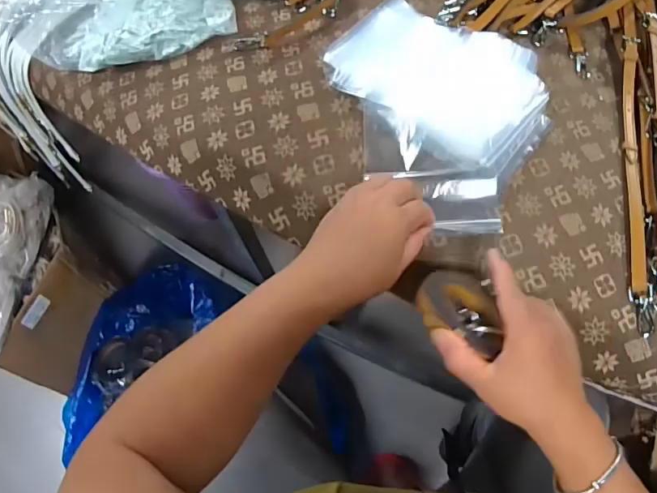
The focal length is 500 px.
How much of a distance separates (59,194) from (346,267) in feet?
3.33

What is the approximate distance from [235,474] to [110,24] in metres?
0.54

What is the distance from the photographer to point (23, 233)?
2.658ft

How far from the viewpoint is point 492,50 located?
46.7cm

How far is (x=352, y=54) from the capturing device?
0.50 metres

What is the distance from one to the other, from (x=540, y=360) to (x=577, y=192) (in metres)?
0.20

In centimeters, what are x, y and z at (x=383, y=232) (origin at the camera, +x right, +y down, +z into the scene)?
(4.0, -1.0, 35.6)

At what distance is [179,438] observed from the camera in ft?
0.91

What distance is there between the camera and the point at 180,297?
1.08 m

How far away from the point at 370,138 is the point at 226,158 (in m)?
0.14

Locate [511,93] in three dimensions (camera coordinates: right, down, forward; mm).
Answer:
(173, -148, 441)

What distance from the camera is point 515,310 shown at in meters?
0.33

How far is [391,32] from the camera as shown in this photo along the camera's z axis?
497mm

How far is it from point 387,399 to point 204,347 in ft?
2.79

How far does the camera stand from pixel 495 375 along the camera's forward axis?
31.6 centimetres

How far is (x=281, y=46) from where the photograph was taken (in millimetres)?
535

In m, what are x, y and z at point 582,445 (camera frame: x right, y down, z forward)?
(0.166, 0.142, 0.292)
